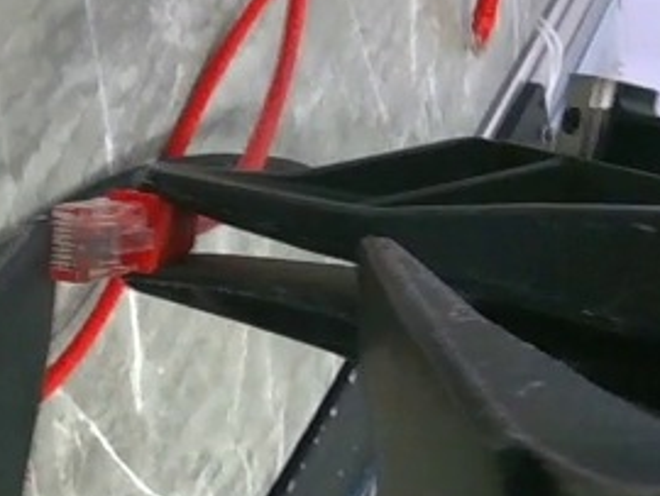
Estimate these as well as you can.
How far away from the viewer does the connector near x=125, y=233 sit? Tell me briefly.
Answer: The depth of the connector near x=125, y=233 is 15.5 cm.
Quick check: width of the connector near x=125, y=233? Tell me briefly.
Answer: To grasp the connector near x=125, y=233, the gripper must open about 1.3 cm.
